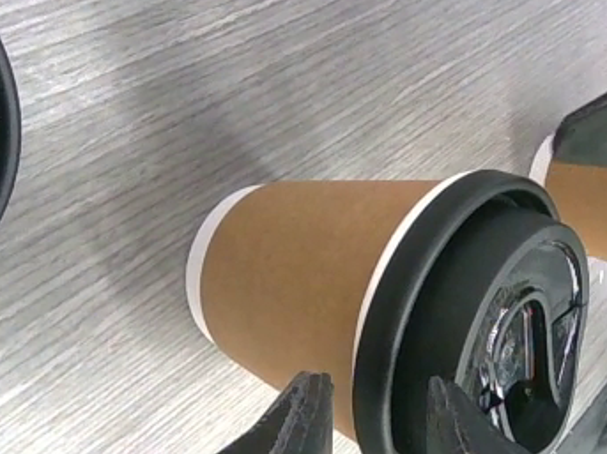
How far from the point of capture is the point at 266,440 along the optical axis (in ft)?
0.332

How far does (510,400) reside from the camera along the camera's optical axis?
0.580 ft

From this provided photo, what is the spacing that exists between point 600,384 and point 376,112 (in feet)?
1.054

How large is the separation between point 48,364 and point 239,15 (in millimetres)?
122

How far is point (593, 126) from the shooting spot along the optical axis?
196 millimetres

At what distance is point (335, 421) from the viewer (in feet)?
0.556

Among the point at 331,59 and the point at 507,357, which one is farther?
the point at 331,59

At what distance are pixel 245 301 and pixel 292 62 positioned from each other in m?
0.093

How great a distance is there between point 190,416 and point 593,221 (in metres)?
0.217

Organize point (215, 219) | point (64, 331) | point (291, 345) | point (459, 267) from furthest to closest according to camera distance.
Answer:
point (215, 219), point (64, 331), point (291, 345), point (459, 267)

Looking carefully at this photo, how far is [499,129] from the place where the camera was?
340 millimetres

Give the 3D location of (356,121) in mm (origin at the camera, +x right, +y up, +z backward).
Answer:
(21, 40, -273)

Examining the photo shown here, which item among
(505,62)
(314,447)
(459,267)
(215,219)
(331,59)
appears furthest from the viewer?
(505,62)

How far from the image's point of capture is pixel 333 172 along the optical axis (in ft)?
0.882

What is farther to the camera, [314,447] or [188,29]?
[188,29]

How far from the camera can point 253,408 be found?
0.849 feet

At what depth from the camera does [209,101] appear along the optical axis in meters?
0.228

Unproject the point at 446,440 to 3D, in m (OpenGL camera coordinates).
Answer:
(0.021, -0.032, -0.099)

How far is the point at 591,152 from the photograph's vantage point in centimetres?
20.2

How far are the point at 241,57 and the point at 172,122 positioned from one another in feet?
0.109

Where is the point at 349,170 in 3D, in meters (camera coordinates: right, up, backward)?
(0.018, 0.022, -0.274)

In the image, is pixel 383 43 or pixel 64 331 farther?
pixel 383 43

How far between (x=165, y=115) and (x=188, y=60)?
0.018 m
